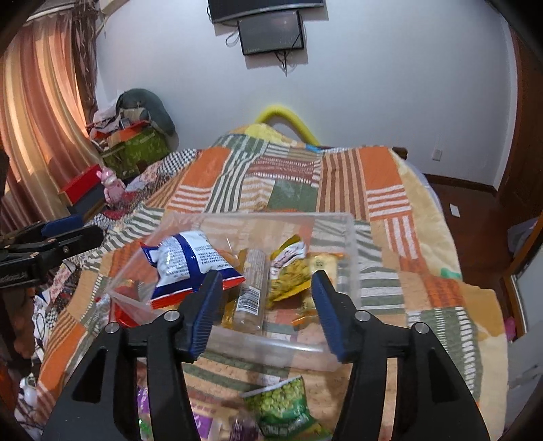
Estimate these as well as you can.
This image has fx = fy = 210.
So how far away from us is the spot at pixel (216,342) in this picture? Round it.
17 centimeters
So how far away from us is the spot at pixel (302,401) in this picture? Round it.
12 centimeters
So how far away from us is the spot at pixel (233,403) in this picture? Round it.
14 centimeters
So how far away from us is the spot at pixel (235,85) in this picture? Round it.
123 centimeters
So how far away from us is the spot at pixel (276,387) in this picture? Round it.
14 centimeters
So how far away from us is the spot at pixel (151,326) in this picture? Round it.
7 centimeters
